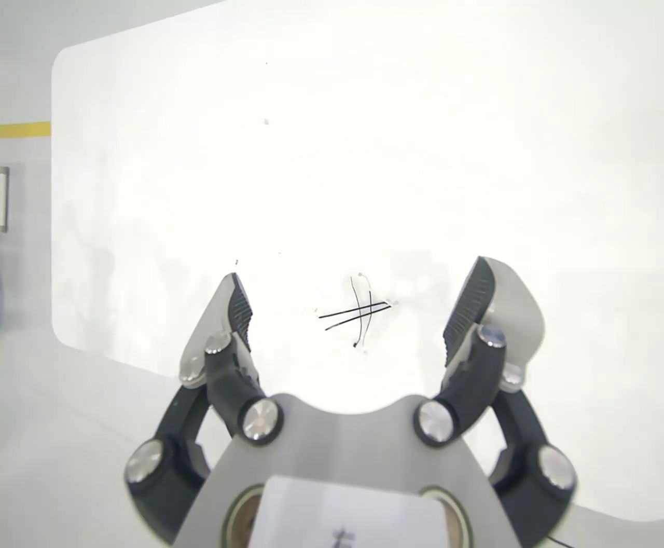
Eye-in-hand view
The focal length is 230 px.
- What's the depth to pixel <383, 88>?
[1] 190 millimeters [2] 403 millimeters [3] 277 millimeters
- [3]
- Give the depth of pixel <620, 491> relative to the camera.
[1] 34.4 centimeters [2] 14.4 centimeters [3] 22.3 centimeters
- [3]
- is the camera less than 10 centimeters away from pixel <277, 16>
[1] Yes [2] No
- [2]
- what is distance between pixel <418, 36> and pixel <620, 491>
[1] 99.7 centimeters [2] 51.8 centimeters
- [2]
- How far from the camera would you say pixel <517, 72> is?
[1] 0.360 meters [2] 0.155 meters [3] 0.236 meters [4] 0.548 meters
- [3]
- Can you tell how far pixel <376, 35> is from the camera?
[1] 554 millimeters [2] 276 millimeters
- [2]
